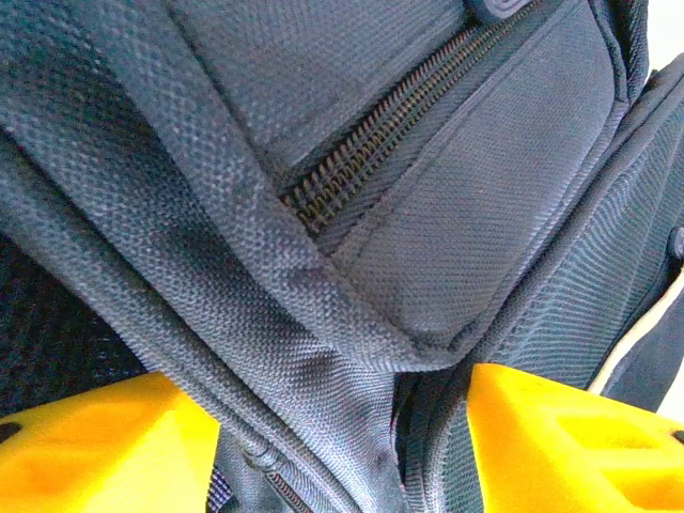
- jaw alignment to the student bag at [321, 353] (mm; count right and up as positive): (-4, +22)
